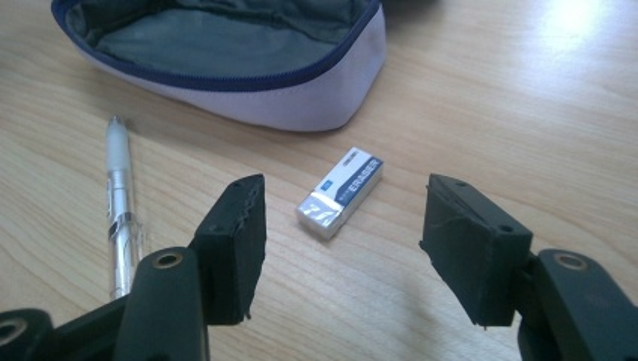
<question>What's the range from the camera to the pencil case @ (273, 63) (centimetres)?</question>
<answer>21.4 centimetres</answer>
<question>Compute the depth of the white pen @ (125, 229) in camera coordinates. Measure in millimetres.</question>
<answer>148 millimetres</answer>
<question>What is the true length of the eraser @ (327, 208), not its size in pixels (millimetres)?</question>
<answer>45 millimetres</answer>
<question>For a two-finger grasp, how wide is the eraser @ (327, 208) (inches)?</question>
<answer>0.8 inches</answer>
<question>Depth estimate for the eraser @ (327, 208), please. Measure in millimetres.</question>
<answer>139 millimetres</answer>
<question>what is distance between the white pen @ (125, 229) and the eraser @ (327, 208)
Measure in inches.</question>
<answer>3.6 inches</answer>
